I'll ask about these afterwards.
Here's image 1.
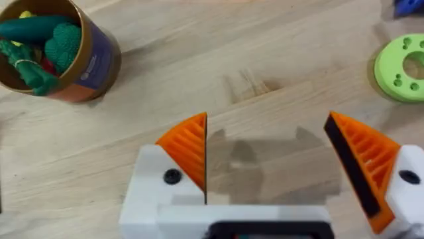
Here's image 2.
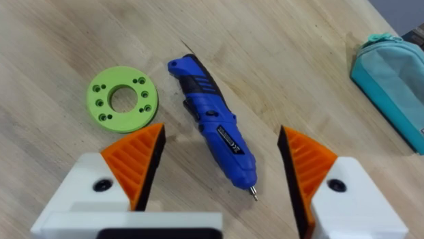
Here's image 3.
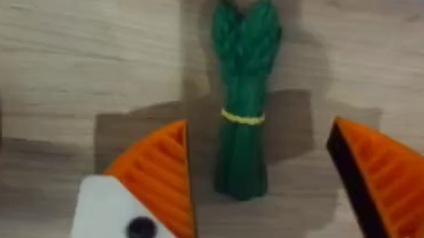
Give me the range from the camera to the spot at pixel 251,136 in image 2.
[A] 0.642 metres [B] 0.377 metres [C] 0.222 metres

B

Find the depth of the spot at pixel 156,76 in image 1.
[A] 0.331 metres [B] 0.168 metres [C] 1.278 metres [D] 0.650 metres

A

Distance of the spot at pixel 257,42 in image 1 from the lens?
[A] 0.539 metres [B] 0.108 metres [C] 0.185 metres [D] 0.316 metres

D

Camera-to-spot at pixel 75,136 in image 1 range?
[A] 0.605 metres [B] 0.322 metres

B

